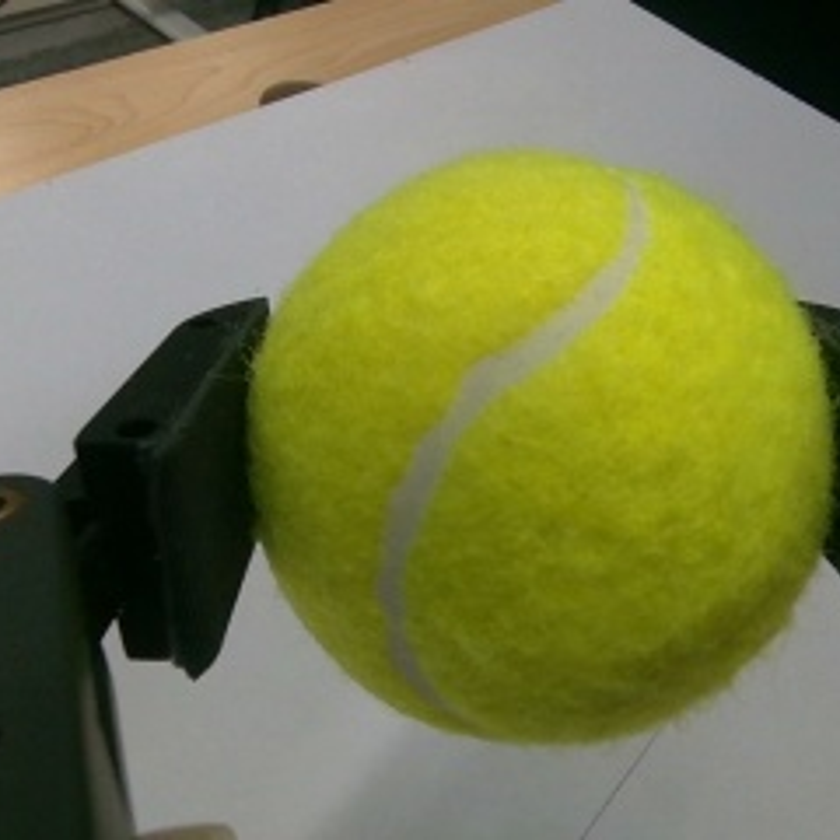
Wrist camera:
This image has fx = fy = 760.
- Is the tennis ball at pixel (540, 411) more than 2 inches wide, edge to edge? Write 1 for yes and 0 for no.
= 1
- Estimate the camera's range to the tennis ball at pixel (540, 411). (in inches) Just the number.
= 2.8
